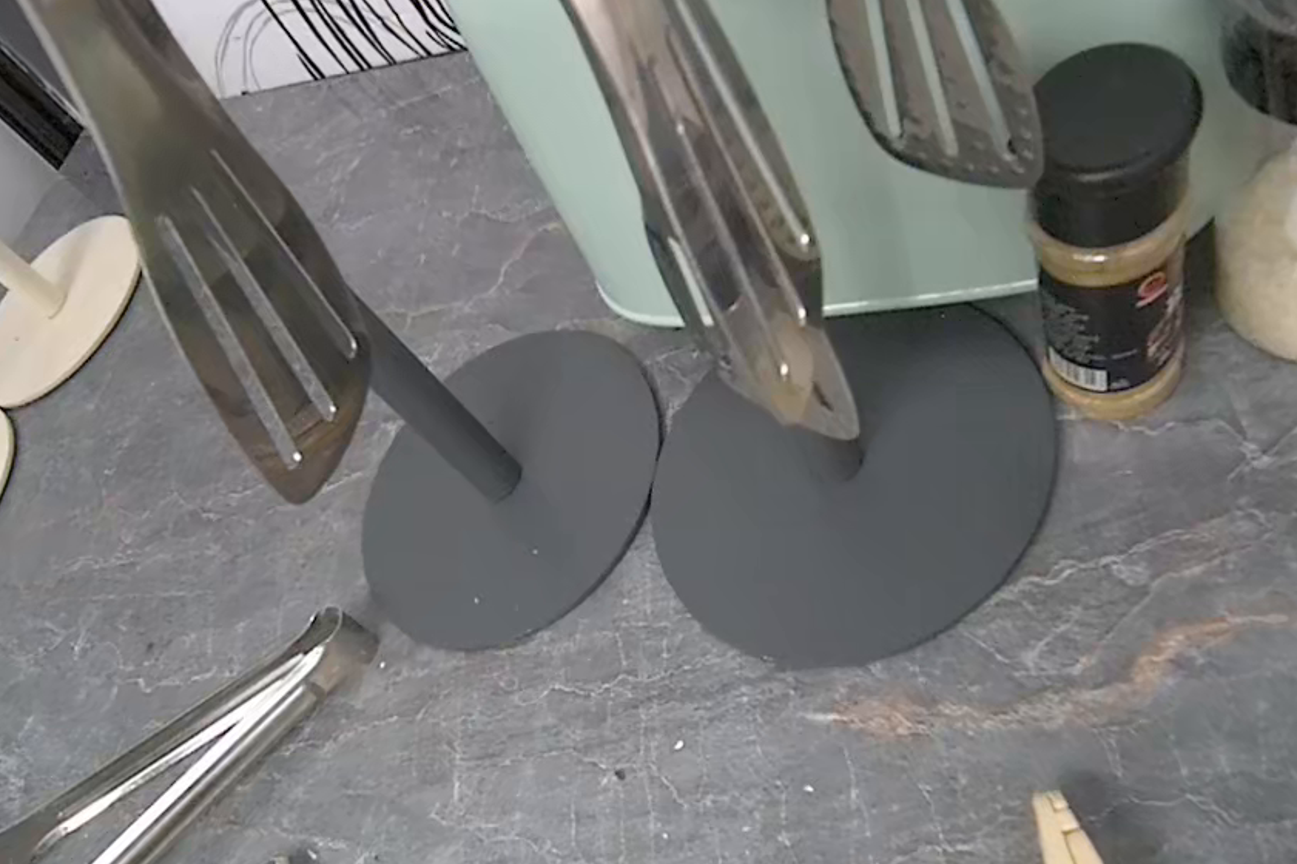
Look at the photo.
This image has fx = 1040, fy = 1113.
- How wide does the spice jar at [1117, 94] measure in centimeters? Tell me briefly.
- 3.9 cm wide.
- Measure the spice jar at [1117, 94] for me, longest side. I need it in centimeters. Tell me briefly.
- Around 10.4 cm, longest side.
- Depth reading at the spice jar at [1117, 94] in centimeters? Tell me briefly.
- Looks like 24.7 cm.
